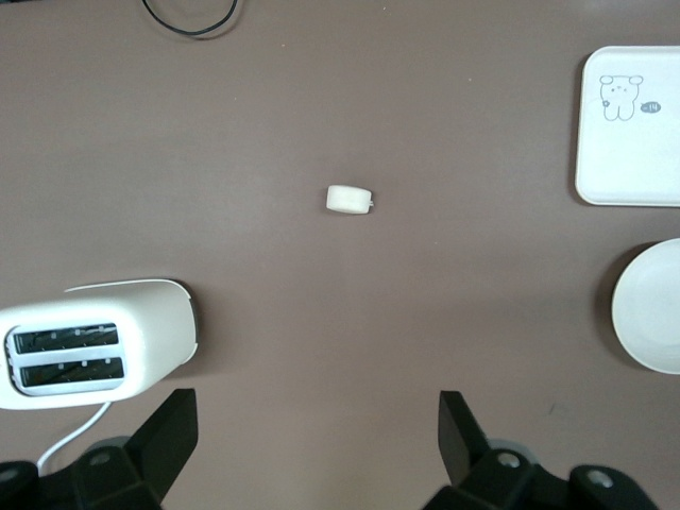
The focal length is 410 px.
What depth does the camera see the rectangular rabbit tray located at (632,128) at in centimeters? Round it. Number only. 59
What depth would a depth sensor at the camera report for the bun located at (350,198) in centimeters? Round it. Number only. 59
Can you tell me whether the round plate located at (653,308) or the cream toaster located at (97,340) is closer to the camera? cream toaster
